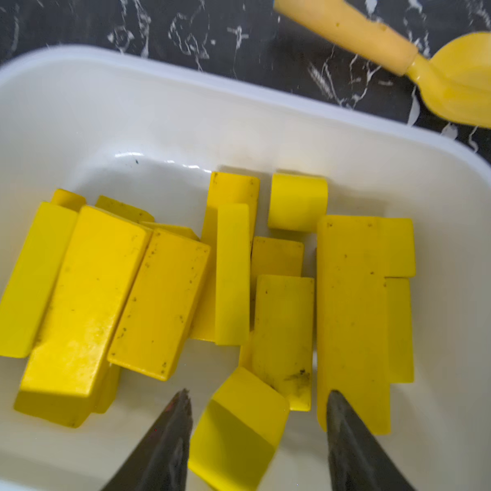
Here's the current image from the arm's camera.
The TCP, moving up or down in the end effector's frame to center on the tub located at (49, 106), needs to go 8.6 centimeters up.
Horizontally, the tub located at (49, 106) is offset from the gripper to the left.
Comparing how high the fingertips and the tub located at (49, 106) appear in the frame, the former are lower.
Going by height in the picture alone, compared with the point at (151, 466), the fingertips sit higher.
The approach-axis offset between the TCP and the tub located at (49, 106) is 7.7 centimeters.
